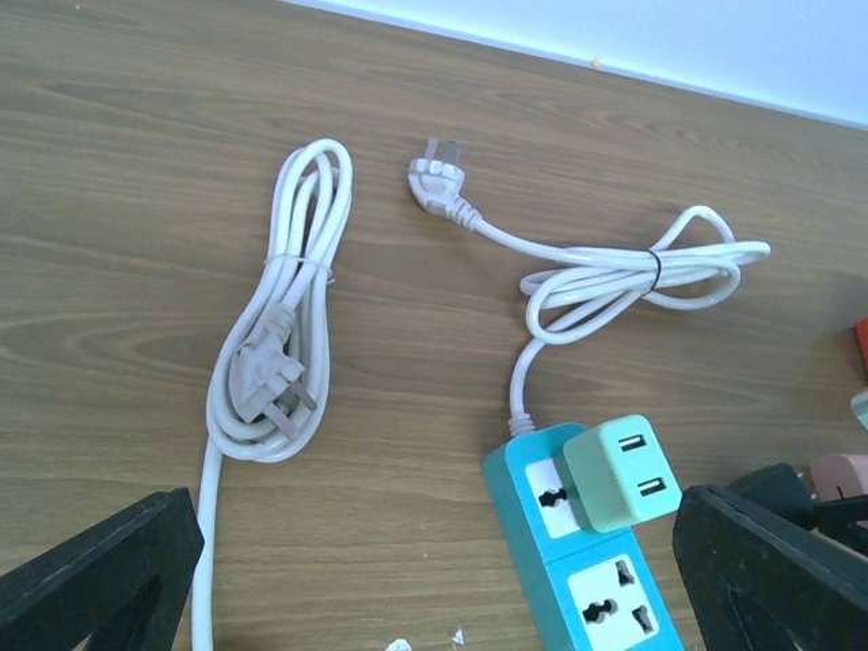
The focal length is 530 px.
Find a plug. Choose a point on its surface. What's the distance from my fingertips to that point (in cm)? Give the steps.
Where the fingertips would meet: at (436, 522), depth ≈ 9.5 cm
Plug: at (266, 387), depth ≈ 22.6 cm
Ahead = object depth - fingertip depth = 22.6 - 9.5 = 13.1 cm
Right of the fingertips ≈ -7.1 cm
Down from the fingertips ≈ -1.0 cm
Total distance = √(ahead² + right² + down²) = √(13.1² + (-7.1)² + (-1.0)²) = 14.9 cm
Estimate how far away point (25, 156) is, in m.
0.287
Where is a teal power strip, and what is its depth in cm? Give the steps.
Pixel: (594, 600)
Opposite edges: (520, 577), (630, 530)
Size in the image = √((630 - 520)² + (577 - 530)²) = 120 px
True size ≈ 5.5 cm
Distance = focal length × true size / size in the image = 530 × 5.5 / 120 = 24.3 cm
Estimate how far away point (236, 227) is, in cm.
30.0
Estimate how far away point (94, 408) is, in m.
0.240
